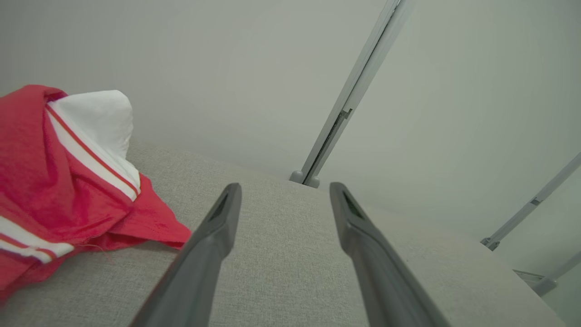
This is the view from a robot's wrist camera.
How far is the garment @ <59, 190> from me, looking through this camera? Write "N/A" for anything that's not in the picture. Roughly 16.1 cm
